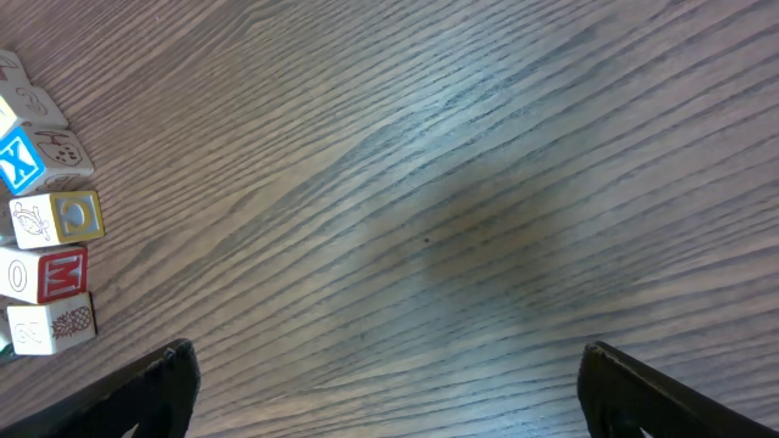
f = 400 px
Does the red-line drawing located at <74, 321> appear to the left of the jaws?
a: No
b: Yes
Answer: b
With the blue-faced cube located at <44, 159> as the reference, is the red-line drawing located at <74, 321> down or up on screen?
a: up
b: down
Answer: b
As pictured, are the gripper fingers to the right or the left of the blue-faced cube located at <44, 159>?
a: right
b: left
Answer: a
